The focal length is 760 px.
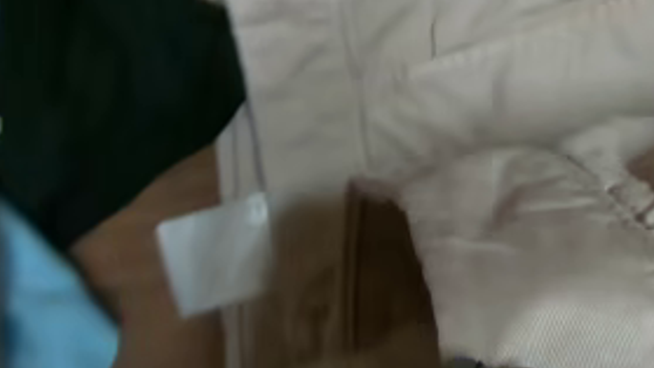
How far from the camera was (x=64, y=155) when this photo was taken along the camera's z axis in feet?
0.970

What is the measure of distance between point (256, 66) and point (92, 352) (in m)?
0.121

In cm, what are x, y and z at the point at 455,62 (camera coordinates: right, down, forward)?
(5.2, -5.0, 30.5)

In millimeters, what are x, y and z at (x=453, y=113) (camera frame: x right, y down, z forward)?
(51, -28, 306)

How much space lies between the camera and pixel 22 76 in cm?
28.9

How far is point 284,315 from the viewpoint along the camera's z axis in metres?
0.306

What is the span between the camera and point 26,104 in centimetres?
28.9

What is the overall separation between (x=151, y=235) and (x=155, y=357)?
0.046 m

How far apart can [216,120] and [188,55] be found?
0.027m

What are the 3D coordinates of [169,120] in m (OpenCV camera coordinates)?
(-0.057, -0.024, 0.305)

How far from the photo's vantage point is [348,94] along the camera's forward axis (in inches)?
12.11

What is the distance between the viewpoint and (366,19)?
12.08 inches

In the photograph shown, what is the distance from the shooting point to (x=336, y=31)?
0.307 meters

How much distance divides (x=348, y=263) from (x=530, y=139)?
89 millimetres

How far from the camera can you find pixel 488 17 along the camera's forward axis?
0.999 feet

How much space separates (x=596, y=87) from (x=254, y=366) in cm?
17.5

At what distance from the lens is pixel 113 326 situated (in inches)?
12.16
